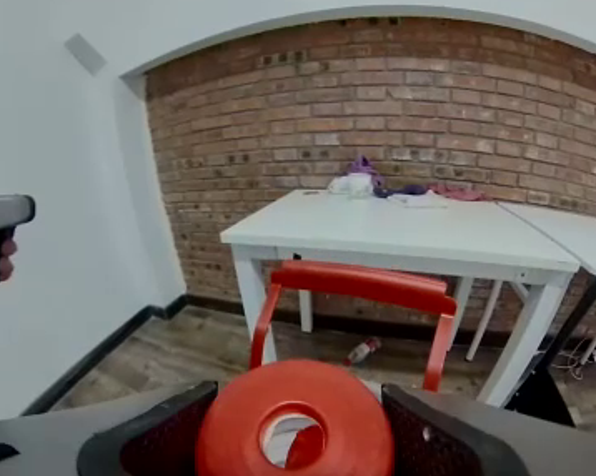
Q1. Find the distance between the spot at pixel (285, 170) and the camera. Report lengths in centimeters.
A1. 109.8

Q2. Tell me the distance from the viewpoint to the spot at pixel (508, 381). Report lengths in centimeters.
A2. 49.3

Q3. the spot at pixel (245, 168) further from lens than the spot at pixel (144, 283)
True or false?
A3. false

Q4. depth from camera for the spot at pixel (210, 212)
Report lengths in centimeters.
A4. 129.3

Q5. How distant is the spot at pixel (245, 168) from the spot at pixel (455, 381) in centimeters?
A5. 136.8

Q6. How far off is the spot at pixel (408, 365) from whoever took this picture in centimeters?
A6. 103.4

